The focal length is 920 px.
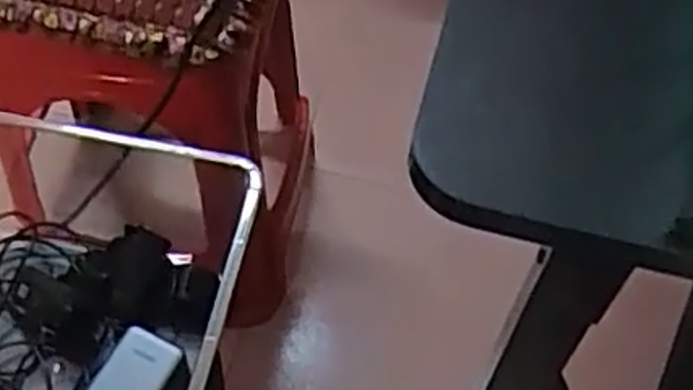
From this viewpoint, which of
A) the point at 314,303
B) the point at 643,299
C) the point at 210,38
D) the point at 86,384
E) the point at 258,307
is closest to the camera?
the point at 643,299

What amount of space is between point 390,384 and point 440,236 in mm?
228

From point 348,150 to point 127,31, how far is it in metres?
0.57

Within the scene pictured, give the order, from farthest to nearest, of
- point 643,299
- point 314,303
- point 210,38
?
point 314,303 > point 210,38 > point 643,299

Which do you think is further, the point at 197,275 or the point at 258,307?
the point at 258,307

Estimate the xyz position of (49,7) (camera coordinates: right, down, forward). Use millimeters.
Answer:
(-267, -169, 816)

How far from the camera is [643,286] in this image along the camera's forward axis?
51.4 centimetres

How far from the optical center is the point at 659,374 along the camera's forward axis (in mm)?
537

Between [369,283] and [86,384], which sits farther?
[369,283]

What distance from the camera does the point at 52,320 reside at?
754mm

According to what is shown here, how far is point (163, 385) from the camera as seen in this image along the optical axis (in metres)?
0.70

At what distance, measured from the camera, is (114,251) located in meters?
0.77

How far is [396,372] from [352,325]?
3.61 inches

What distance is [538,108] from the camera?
390 millimetres

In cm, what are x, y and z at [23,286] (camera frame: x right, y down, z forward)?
(-26.7, 7.6, 74.0)

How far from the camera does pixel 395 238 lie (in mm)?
1290

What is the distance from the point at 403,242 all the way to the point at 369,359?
18.6 centimetres

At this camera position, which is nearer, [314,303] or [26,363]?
[26,363]

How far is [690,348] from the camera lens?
528mm

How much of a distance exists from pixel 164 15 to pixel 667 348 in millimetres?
502

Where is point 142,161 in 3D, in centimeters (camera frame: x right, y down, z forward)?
(-25.9, -4.3, 115.4)

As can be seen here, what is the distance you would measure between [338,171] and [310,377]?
1.032 ft

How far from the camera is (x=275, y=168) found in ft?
4.47
